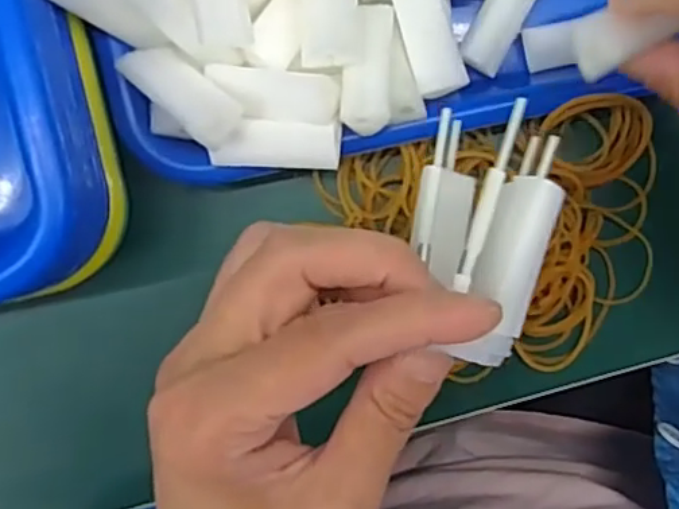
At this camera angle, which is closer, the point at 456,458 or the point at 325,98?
the point at 325,98

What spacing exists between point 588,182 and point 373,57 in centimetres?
10.0

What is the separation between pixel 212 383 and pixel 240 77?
0.400ft

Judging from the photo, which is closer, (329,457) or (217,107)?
(329,457)

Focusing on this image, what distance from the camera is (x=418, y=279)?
0.670ft

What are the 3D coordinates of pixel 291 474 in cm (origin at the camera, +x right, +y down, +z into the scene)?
(-1.2, 5.9, 21.2)

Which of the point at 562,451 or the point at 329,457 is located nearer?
the point at 329,457

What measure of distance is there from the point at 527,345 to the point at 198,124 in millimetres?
156

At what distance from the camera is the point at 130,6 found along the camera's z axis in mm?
266

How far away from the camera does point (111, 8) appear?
268mm

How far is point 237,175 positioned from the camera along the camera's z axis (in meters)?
0.288

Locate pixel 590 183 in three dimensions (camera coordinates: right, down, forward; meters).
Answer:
(0.102, -0.029, 0.295)

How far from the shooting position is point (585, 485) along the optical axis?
1.146ft

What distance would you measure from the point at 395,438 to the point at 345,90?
12.2cm

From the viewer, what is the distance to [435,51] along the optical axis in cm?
27.5

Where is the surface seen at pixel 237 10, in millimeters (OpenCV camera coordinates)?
(-32, -80, 252)

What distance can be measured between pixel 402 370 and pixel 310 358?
0.033 metres

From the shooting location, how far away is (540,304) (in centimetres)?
30.0

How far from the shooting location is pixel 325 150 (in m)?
0.271

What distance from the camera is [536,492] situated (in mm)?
352

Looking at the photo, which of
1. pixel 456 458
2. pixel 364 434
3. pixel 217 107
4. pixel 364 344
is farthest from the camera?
pixel 456 458

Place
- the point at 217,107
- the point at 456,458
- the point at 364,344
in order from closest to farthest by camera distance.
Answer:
the point at 364,344 → the point at 217,107 → the point at 456,458

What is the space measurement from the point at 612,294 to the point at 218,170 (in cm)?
16.7
